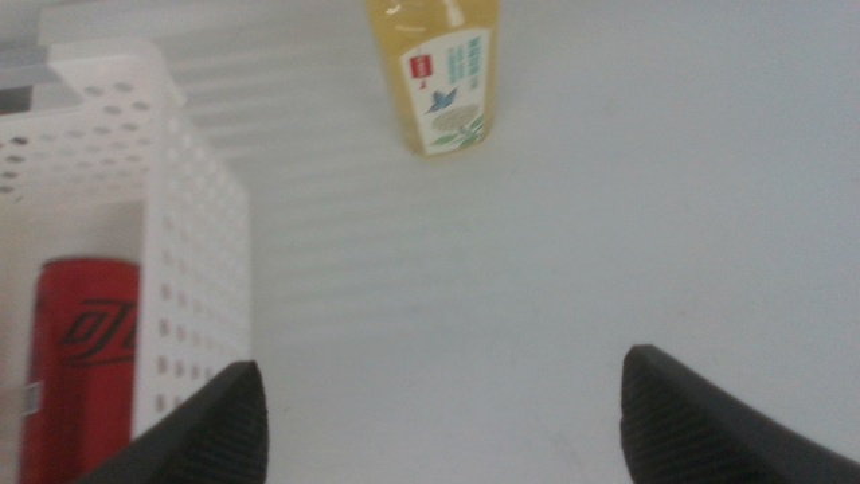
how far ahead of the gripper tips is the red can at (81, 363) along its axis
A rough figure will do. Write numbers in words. Fifteen centimetres
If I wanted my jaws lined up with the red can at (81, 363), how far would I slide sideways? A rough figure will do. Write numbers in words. Seventeen centimetres to the left
